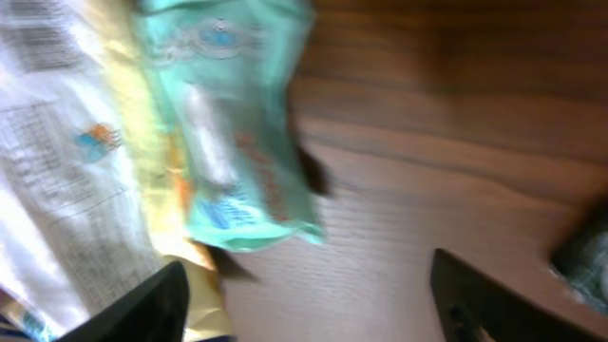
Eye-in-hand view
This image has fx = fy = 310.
how far left-right is the teal packet relative to the hand

0.028 metres left

Approach-axis distance from fingertips to the teal packet, please.

0.047 metres

Give the up/down error between the gripper's forward axis and the teal packet, measured in the wrist camera view.

0.066 metres up

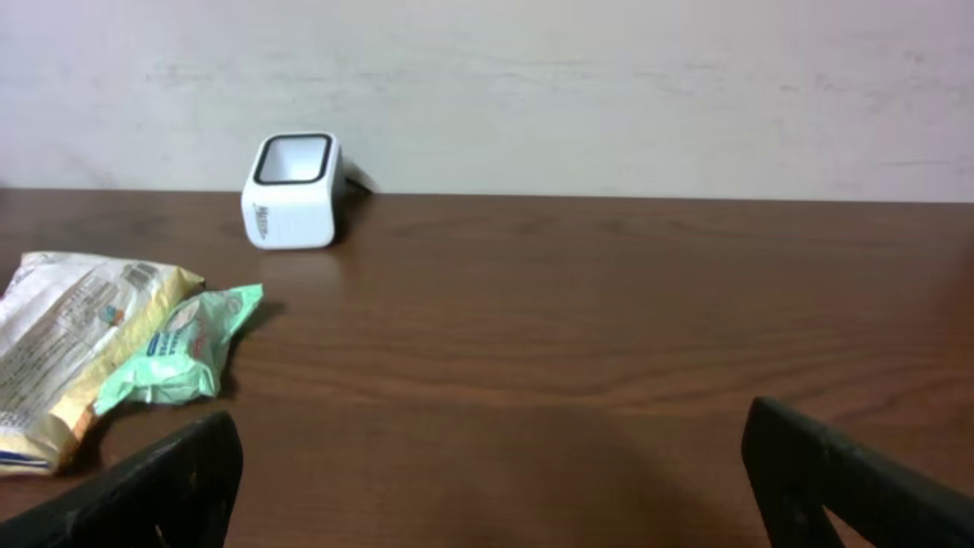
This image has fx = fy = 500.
how far left-right is the yellow snack bag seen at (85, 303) relative to the hand

0.269 metres left

Approach-axis distance from fingertips to the yellow snack bag, please.

0.217 metres

